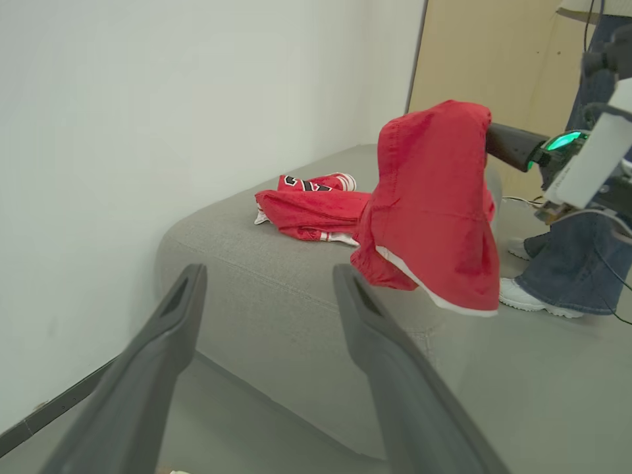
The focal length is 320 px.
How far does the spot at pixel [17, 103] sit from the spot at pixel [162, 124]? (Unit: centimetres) Estimated: 23.4 cm.
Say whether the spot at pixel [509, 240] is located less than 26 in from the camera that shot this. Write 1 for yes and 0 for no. 0
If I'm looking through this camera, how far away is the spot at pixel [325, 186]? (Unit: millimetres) Roughly 538 mm.
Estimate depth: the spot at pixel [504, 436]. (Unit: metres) It's about 0.635 m away.
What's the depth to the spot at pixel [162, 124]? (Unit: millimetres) 572 mm, roughly.
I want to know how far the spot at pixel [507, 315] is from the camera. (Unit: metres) It's 0.958 m away.
